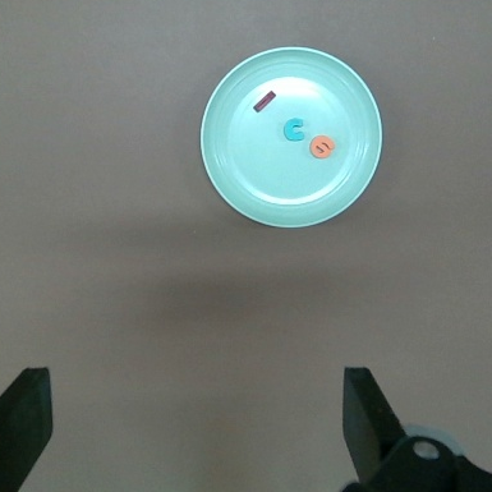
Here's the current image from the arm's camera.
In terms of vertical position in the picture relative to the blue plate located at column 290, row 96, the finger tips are further down.
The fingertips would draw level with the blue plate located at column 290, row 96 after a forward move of 40 centimeters.
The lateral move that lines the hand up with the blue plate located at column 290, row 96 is 8 centimeters to the right.
